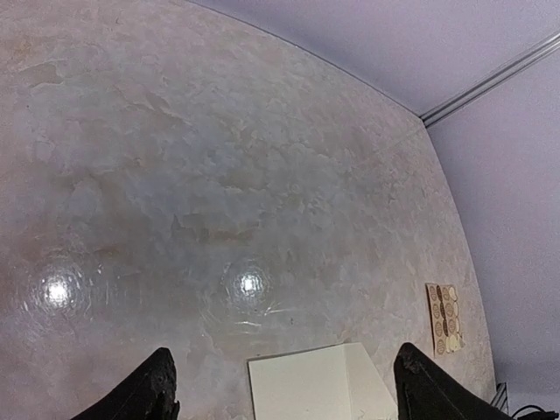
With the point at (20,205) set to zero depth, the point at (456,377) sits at 240 mm.
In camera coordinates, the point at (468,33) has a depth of 486 mm.
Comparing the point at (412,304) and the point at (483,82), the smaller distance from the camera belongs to the point at (412,304).
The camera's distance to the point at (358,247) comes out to 354 mm.
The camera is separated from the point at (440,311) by 417 mm.
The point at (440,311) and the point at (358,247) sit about 203 mm from each other.
